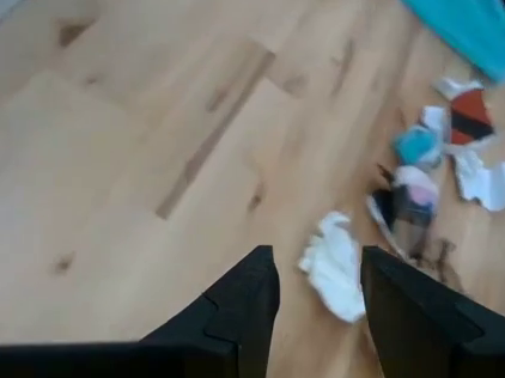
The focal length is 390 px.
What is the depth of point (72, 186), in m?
0.261
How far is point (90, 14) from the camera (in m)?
0.303
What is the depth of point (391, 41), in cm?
46.4
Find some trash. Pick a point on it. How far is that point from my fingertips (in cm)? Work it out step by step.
Where the fingertips would meet: pixel (321, 263), depth ~ 11.0 cm
Trash: pixel (328, 262), depth ~ 30.2 cm
Ahead = object depth - fingertip depth = 30.2 - 11.0 = 19.2 cm
Right of the fingertips ~ 2.3 cm
Down from the fingertips ~ 3.3 cm
Straight-line distance = sqrt(ahead**2 + right**2 + down**2) = sqrt(19.2**2 + 2.3**2 + 3.3**2) = 19.6 cm
